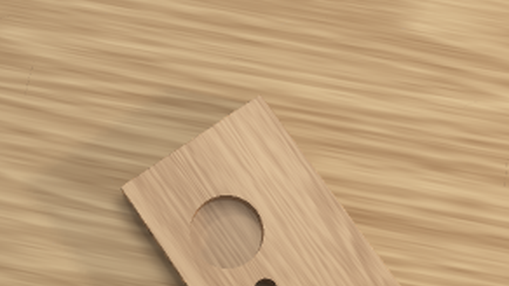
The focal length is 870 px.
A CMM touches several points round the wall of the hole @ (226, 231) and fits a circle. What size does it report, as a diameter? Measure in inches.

approximately 2 in

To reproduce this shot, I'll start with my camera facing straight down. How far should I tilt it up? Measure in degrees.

approximately 14°

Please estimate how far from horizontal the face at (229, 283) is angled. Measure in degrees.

approximately 0°

